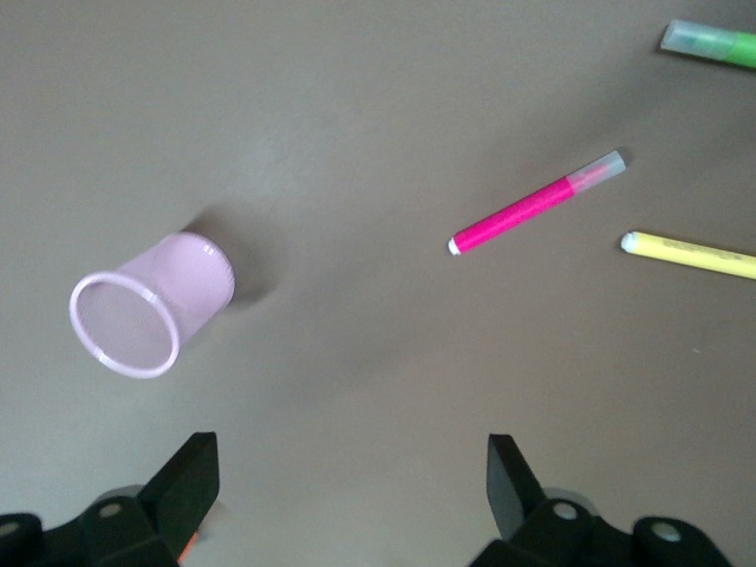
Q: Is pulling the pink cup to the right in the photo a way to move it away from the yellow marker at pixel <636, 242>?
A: no
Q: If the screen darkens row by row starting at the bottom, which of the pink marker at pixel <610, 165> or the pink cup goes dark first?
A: the pink cup
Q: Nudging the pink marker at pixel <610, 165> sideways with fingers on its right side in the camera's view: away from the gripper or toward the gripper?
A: toward the gripper
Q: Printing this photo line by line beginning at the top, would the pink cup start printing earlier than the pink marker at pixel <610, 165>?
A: no
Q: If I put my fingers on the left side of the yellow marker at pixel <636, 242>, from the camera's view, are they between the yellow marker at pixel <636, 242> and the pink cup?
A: yes
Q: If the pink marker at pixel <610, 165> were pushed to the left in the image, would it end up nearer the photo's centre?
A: yes
